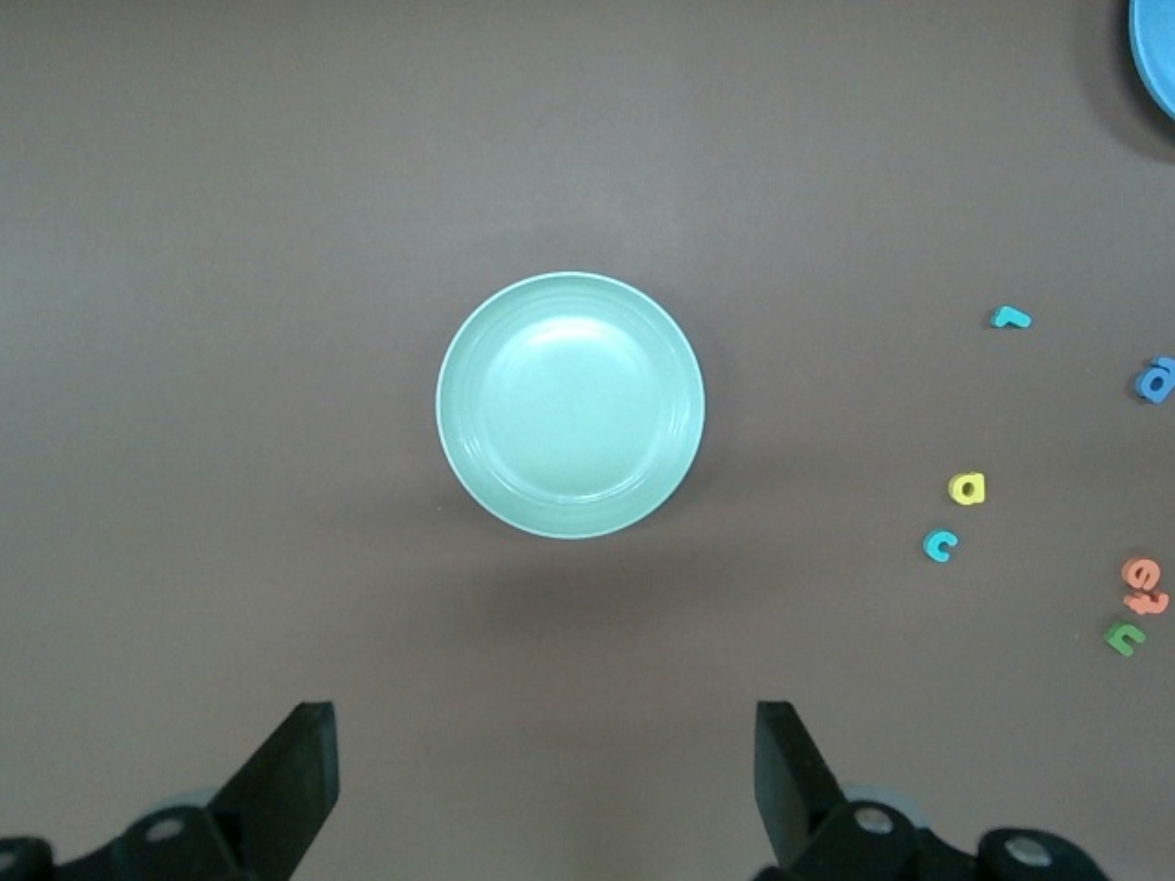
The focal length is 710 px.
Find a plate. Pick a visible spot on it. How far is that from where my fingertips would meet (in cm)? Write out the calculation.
Where the fingertips would meet: at (548, 717), depth ≈ 16.4 cm
Plate: at (570, 390), depth ≈ 54.2 cm
Ahead = object depth - fingertip depth = 54.2 - 16.4 = 37.8 cm
Right of the fingertips ≈ -0.7 cm
Down from the fingertips ≈ -10.7 cm
Total distance = √(ahead² + right² + down²) = √(37.8² + (-0.7)² + (-10.7)²) = 39.3 cm
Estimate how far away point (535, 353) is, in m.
0.537
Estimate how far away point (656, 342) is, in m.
0.529
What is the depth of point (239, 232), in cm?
52.7
